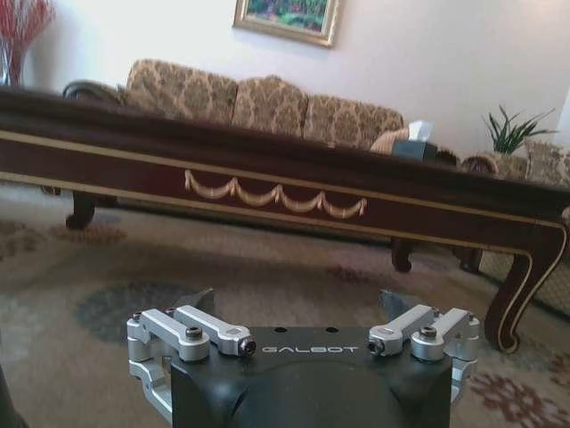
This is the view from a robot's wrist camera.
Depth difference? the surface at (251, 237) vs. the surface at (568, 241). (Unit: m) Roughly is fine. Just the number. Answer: 0.89
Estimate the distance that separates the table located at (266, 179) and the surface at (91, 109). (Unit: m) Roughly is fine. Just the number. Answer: 0.41
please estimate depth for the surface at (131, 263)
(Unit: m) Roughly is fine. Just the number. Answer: 1.22
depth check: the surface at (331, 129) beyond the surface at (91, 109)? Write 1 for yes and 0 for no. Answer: 1
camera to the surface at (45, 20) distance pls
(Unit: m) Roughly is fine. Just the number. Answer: 2.45
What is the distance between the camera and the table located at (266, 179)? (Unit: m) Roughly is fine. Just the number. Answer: 0.84
